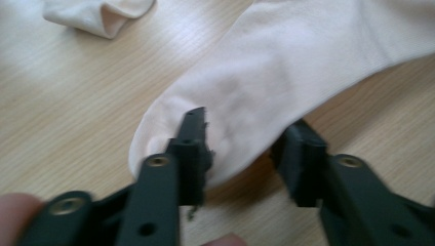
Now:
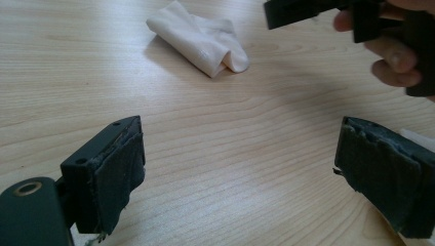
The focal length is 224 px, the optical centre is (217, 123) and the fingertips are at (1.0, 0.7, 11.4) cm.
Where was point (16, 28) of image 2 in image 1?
out of view
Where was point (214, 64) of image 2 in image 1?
[99, 25]
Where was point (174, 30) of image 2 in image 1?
[61, 12]
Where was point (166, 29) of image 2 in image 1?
[56, 15]
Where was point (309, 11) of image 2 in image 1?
out of view
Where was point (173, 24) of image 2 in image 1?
[61, 7]
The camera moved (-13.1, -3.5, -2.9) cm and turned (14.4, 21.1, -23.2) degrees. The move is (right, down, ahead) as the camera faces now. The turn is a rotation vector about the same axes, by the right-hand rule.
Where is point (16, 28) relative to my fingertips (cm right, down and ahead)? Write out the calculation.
Same point in image 1: out of view, so can't triangulate
Depth ≈ 17.6 cm
Right of the camera ≈ -15.9 cm
Down from the camera ≈ -7.6 cm
From the fingertips = (right, down, depth) - fingertips = (-15.9, -7.6, 17.6) - (1.0, 0.7, 11.4) = (-16.9, -8.3, 6.2) cm
Would the fingertips close on that exact spot? no
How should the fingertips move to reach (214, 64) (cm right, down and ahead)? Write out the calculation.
Same point in image 1: (99, 25)
Lens distortion: small
With the camera's turn undone = (99, 25) rotated by (-14.4, -21.1, 23.2) degrees = (40, 9)
Parallax in x = 40 - 214 = -174 px
Pixels from centre = 40 - 217 = -177 px
Depth = (focal length × move right - pixels from centre × move ahead) / parallax = (224 × (-13.1) - (-177) × (-2.9)) / (-174) = (-2934.4 - 513.3) / (-174) = -3447.7 / (-174) = 19.8 cm
Right of the camera = (x - centre x) × depth / focal length = (214 - 217) × 19.8 / 224 = -0.3 cm
Down from the camera = (y - centre y) × depth / focal length = (64 - 123) × 19.8 / 224 = -5.2 cm
From the fingertips = (right, down, depth) - fingertips = (-0.3, -5.2, 19.8) - (1.0, 0.7, 11.4) = (-1.3, -5.9, 8.4) cm
Would the fingertips close on that exact spot? no
